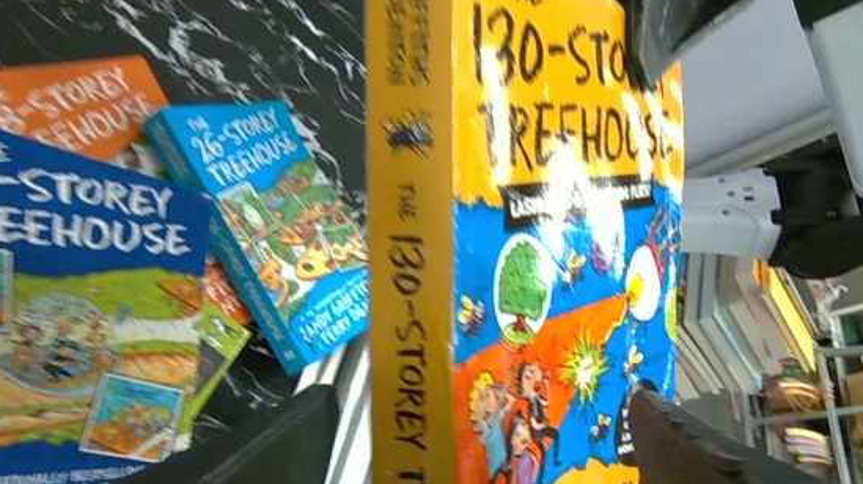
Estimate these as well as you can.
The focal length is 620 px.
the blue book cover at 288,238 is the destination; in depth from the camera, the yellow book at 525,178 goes farther
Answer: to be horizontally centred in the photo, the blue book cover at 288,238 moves right.
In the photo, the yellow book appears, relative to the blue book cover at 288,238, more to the right.
